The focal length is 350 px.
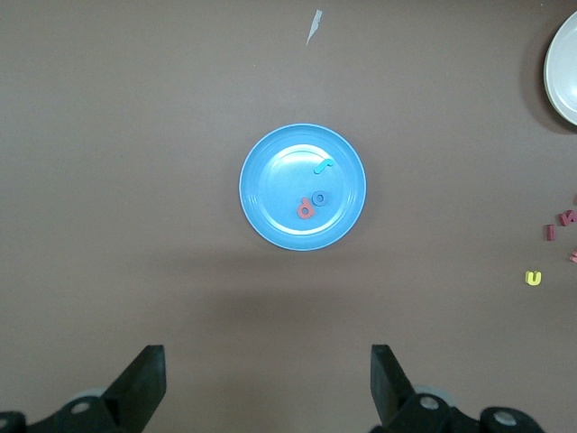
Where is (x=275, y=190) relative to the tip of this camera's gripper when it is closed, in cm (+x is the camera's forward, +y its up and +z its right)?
(39.7, 11.0, -1.5)

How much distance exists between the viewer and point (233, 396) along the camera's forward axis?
0.61 metres

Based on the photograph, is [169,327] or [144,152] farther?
[169,327]

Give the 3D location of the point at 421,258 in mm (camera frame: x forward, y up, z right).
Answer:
(595, -65, 222)

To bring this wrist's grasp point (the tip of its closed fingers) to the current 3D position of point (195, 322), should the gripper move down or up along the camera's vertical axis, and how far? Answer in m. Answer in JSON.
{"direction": "down", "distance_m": 0.110}

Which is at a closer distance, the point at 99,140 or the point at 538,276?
the point at 99,140

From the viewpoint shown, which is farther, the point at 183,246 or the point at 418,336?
the point at 418,336

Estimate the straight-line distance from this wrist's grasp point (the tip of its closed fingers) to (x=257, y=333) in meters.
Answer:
0.45

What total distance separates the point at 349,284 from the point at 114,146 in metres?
0.44

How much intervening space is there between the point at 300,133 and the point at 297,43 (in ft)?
0.46

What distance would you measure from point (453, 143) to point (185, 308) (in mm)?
524

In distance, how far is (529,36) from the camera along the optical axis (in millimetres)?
558

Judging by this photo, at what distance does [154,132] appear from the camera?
54.6cm

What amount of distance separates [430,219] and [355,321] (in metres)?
0.21

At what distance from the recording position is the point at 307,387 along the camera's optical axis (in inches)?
24.11

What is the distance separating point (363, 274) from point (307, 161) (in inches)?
8.33

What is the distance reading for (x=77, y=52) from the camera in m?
0.53

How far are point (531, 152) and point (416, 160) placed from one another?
19.8cm

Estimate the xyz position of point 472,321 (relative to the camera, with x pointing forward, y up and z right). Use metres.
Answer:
(0.614, -0.179, 0.321)

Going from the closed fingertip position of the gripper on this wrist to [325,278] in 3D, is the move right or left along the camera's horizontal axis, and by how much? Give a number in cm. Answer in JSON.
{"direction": "right", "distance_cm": 6.9}

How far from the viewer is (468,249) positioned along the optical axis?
597mm

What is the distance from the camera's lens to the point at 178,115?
1.788 ft

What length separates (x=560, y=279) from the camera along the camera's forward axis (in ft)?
2.01

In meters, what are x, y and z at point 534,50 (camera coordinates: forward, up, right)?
(0.561, 0.276, 0.393)

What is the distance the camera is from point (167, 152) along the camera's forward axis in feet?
1.81
